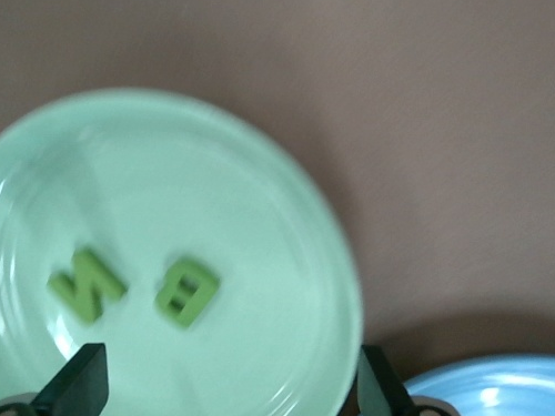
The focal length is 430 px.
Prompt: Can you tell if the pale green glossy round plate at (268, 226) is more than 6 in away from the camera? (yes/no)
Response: Yes.

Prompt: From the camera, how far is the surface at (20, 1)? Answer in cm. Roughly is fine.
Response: 19

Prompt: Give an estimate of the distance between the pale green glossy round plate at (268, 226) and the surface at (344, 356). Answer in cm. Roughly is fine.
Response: 7

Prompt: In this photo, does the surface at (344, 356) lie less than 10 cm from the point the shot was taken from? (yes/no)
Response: No.

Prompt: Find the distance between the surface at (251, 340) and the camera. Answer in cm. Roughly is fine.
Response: 21

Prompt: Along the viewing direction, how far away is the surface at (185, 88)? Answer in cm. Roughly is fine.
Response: 20

